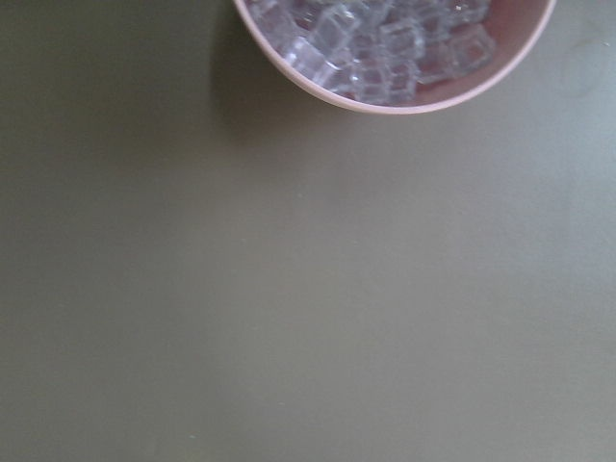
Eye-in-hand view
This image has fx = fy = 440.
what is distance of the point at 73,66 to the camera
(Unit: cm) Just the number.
33.5

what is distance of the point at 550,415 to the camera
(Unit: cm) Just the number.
41.6

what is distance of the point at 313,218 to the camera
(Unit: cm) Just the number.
37.5

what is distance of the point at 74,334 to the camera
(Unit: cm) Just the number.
35.6

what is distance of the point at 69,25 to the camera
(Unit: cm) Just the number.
33.2

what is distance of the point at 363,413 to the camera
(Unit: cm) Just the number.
39.2

